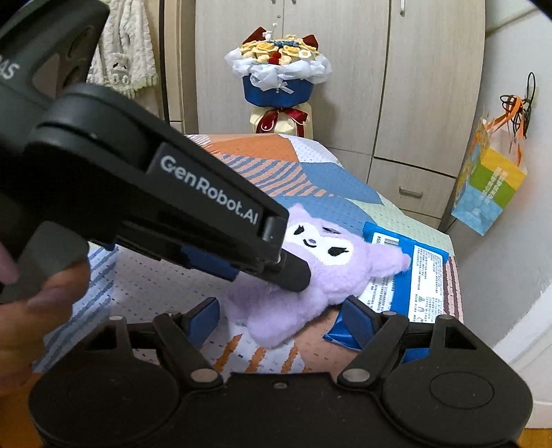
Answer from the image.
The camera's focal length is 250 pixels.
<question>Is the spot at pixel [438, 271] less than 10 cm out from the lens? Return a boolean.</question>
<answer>False</answer>
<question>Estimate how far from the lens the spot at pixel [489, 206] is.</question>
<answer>42.4 cm.</answer>
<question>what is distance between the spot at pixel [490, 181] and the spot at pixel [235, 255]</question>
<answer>56.9 cm.</answer>
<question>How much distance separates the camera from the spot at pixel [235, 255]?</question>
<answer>8.5 cm.</answer>
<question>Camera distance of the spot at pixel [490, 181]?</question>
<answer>39.4 cm.</answer>
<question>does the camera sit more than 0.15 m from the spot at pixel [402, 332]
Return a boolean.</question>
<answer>False</answer>
